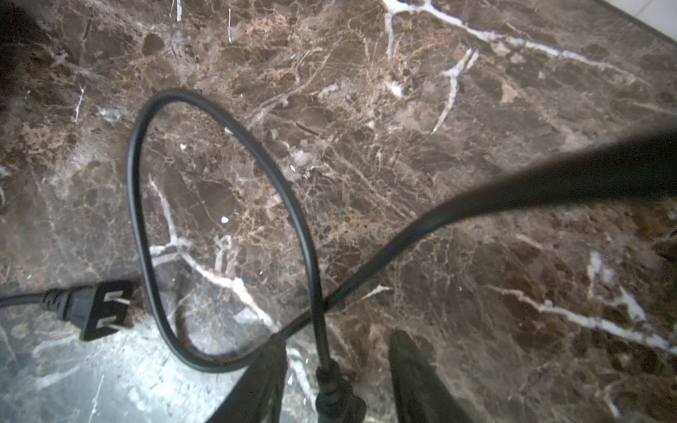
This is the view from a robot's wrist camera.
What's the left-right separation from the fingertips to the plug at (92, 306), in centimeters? About 12.6cm to the left.
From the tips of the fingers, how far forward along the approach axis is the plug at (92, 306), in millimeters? 24mm from the fingertips.
